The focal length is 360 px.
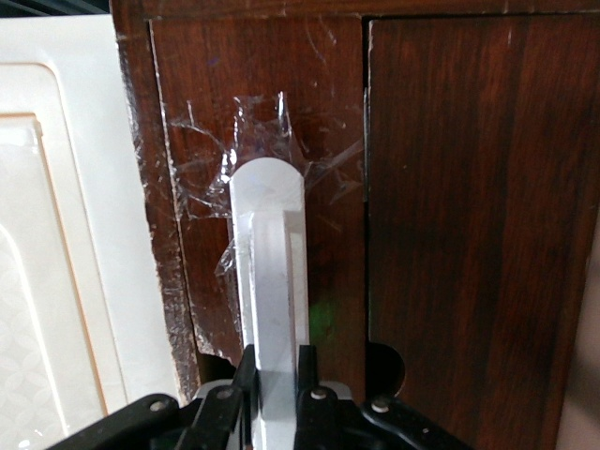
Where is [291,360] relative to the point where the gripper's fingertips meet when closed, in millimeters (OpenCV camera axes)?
(8, -4, -29)

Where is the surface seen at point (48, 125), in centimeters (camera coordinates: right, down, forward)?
(-10.7, -4.4, 15.1)

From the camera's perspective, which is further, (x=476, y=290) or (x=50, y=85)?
(x=476, y=290)

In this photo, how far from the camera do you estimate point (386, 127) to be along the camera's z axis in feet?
0.494

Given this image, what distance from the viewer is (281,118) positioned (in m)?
0.145

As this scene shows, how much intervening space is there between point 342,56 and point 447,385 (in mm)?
171

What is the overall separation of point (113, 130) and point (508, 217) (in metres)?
0.180

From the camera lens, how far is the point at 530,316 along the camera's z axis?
0.607 ft

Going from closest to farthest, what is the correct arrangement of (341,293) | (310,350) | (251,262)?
(251,262), (310,350), (341,293)

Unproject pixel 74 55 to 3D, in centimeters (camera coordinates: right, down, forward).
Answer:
(-9.2, -7.0, 14.5)

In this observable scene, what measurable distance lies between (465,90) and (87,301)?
195mm

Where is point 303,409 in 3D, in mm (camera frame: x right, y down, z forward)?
(0, 53, 107)

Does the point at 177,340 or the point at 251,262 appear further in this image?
the point at 177,340

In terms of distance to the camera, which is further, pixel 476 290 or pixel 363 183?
pixel 476 290

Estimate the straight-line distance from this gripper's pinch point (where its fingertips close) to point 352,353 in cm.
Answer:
4.1

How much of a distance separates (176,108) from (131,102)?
19 millimetres

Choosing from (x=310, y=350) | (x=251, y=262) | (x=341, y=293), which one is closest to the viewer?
(x=251, y=262)

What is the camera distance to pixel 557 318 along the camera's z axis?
187 millimetres

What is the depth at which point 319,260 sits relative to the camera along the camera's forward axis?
165 millimetres

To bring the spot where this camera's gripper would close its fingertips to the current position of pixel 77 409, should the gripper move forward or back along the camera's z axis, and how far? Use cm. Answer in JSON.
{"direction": "forward", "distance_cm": 2.7}

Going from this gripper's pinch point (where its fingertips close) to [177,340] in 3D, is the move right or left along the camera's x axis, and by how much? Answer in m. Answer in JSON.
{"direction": "left", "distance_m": 0.048}

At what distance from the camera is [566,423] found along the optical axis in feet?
0.679

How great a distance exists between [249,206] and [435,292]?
9.8cm

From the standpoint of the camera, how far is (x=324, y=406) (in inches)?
4.29

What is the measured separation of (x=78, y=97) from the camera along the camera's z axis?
0.490 ft

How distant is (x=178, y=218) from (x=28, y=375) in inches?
4.74

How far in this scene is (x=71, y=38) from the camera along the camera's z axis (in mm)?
144
